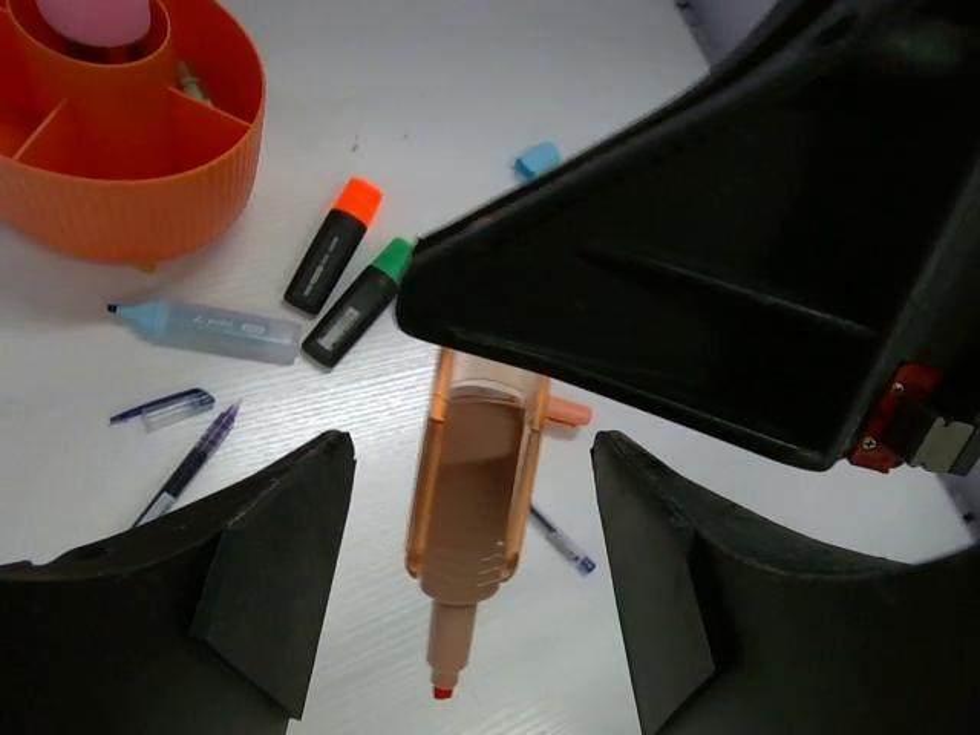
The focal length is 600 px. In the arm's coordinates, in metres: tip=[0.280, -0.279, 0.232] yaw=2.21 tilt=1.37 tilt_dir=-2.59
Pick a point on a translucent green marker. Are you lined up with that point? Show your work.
Translucent green marker: at (372, 291)
Spot straight below the gripper: (470, 441)
Offset right in the picture ~ 0.007 m, ignoring height (the point only appears left of the landing spot because of the viewpoint)
Offset up in the picture ~ 0.168 m
Picture right, in the arm's axes = (cos(yaw), sin(yaw)) = (cos(2.21), sin(2.21)) = (-0.597, 0.803)
Picture up, in the arm's axes = (-sin(yaw), cos(yaw)) = (-0.803, -0.597)
Move = offset right * picture right + offset up * picture up = 0.007 * (-0.597, 0.803) + 0.168 * (-0.803, -0.597) = (-0.139, -0.095) m
Goal = tip + move = (0.280, -0.279) + (-0.139, -0.095) = (0.141, -0.374) m
Length of the move = sqrt((-0.139)**2 + (-0.095)**2) = 0.168 m
Lined up (within 0.02 m)? 0.168 >= 0.02, so no
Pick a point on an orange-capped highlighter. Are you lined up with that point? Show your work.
Orange-capped highlighter: at (334, 244)
Spot straight below the gripper: (470, 441)
Offset right in the picture ~ -0.020 m
Offset up in the picture ~ 0.197 m
Picture right, in the arm's axes = (cos(yaw), sin(yaw)) = (cos(2.21), sin(2.21)) = (-0.597, 0.803)
Picture up, in the arm's axes = (-sin(yaw), cos(yaw)) = (-0.803, -0.597)
Move = offset right * picture right + offset up * picture up = -0.020 * (-0.597, 0.803) + 0.197 * (-0.803, -0.597) = (-0.146, -0.134) m
Goal = tip + move = (0.280, -0.279) + (-0.146, -0.134) = (0.134, -0.413) m
Length of the move = sqrt((-0.146)**2 + (-0.134)**2) = 0.198 m
Lined up (within 0.02 m)? 0.198 >= 0.02, so no
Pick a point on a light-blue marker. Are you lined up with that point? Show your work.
Light-blue marker: at (169, 322)
Spot straight below the gripper: (470, 441)
Offset right in the picture ~ -0.103 m
Offset up in the picture ~ 0.124 m
Picture right, in the arm's axes = (cos(yaw), sin(yaw)) = (cos(2.21), sin(2.21)) = (-0.597, 0.803)
Picture up, in the arm's axes = (-sin(yaw), cos(yaw)) = (-0.803, -0.597)
Move = offset right * picture right + offset up * picture up = -0.103 * (-0.597, 0.803) + 0.124 * (-0.803, -0.597) = (-0.038, -0.157) m
Goal = tip + move = (0.280, -0.279) + (-0.038, -0.157) = (0.242, -0.436) m
Length of the move = sqrt((-0.038)**2 + (-0.157)**2) = 0.162 m
Lined up (within 0.02 m)? 0.162 >= 0.02, so no
